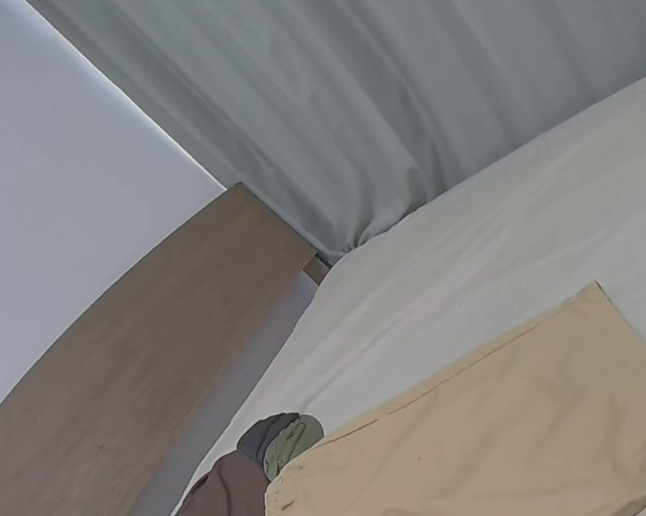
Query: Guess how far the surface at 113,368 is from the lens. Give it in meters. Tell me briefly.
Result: About 1.014 m from the camera.
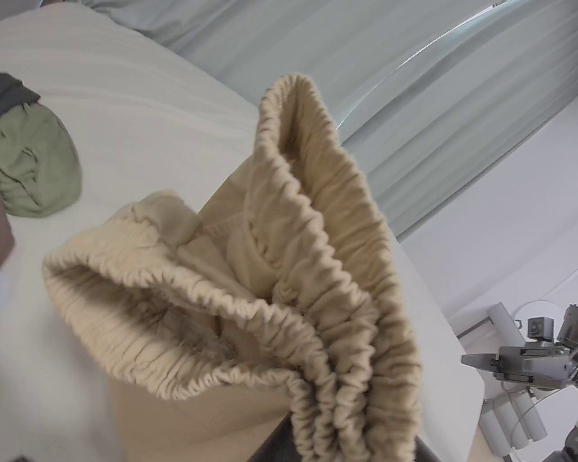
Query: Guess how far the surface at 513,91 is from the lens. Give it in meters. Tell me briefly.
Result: About 1.097 m from the camera.
